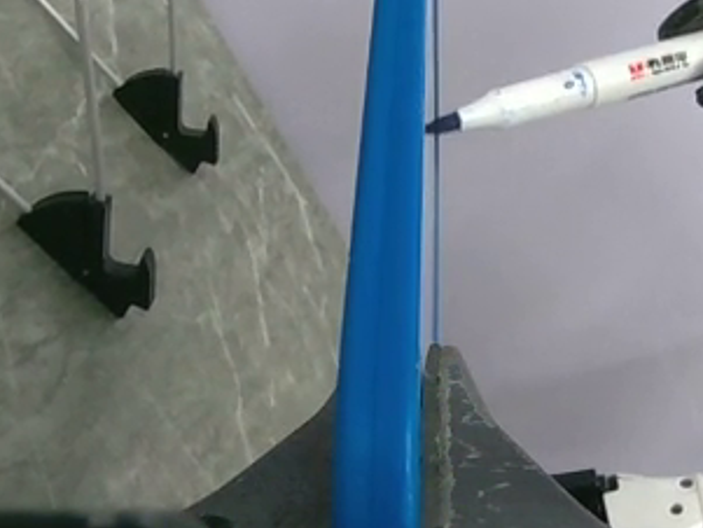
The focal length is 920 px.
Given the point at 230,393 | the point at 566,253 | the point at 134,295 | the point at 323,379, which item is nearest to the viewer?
the point at 134,295

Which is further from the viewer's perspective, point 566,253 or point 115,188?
point 566,253

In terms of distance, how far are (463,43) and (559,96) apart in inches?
22.91

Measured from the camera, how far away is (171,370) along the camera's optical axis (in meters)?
0.502

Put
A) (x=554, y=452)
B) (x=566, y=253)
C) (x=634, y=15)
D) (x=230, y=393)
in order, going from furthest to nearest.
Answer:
(x=554, y=452) → (x=566, y=253) → (x=634, y=15) → (x=230, y=393)

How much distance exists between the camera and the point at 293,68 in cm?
78.1

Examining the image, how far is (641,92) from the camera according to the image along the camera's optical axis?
0.181 metres

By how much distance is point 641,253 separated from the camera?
73.0 centimetres

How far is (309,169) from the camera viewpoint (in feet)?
2.540

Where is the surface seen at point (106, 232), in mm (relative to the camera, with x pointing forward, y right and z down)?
(464, -118, -16)

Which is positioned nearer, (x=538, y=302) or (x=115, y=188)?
(x=115, y=188)

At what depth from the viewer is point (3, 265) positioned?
44.0 centimetres

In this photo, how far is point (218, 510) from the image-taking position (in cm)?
8.3

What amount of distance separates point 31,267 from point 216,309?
5.27 inches

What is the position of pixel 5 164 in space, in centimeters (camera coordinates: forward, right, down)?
(47.3, -16.9, -4.9)

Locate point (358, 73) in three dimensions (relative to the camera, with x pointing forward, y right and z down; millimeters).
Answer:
(770, 7, -160)

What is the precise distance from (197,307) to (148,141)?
0.115 meters

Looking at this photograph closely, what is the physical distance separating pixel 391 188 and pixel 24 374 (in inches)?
14.35

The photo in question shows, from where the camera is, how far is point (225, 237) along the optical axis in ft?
2.011

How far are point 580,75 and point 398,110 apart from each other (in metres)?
0.092

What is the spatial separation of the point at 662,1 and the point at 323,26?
0.277 meters

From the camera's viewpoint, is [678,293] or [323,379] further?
[678,293]

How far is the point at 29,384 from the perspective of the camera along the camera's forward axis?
419mm
